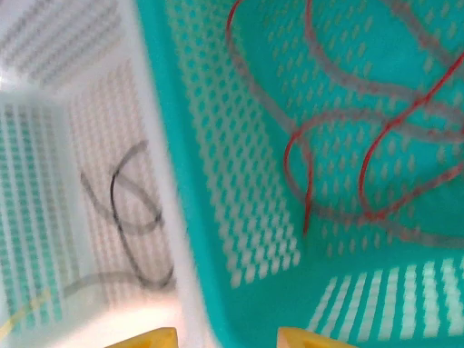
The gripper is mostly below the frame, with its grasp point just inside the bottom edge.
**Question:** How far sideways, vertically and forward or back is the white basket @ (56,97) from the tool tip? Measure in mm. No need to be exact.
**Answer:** left: 206mm; up: 7mm; forward: 383mm

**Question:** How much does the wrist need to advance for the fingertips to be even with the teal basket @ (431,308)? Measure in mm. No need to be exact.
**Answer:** 73mm

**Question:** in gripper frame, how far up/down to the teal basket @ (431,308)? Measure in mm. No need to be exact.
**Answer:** down: 53mm

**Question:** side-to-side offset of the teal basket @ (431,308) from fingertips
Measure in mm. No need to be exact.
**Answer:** right: 106mm

